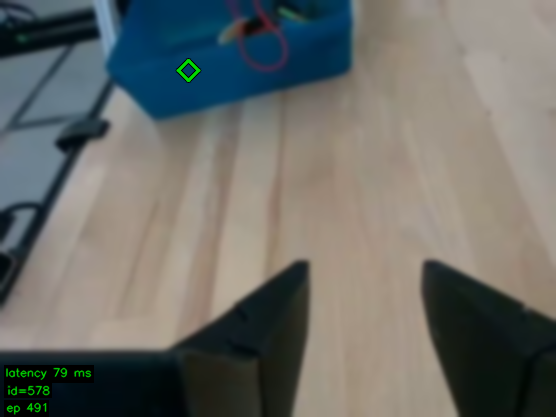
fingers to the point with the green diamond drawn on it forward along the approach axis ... 0.296 m
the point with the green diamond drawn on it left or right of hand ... left
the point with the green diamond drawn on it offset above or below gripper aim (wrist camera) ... 0.056 m up
